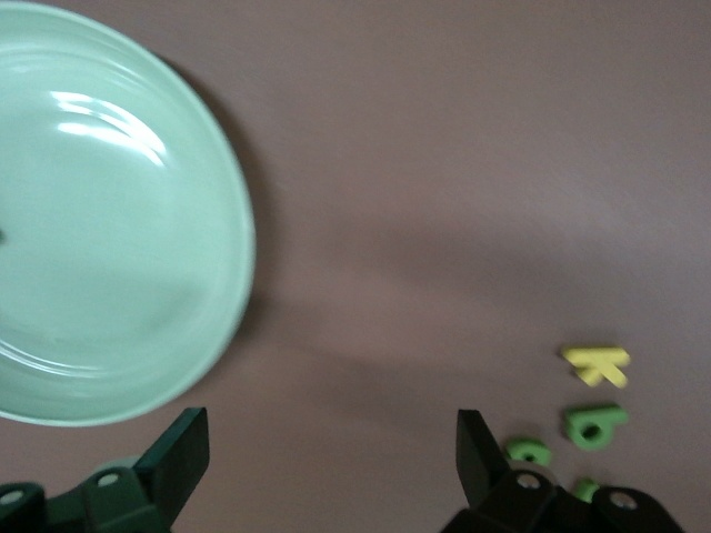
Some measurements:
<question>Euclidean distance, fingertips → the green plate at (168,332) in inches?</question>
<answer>4.6 inches</answer>
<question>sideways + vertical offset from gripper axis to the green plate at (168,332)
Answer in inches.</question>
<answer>left by 3.6 inches, then up by 0.9 inches</answer>
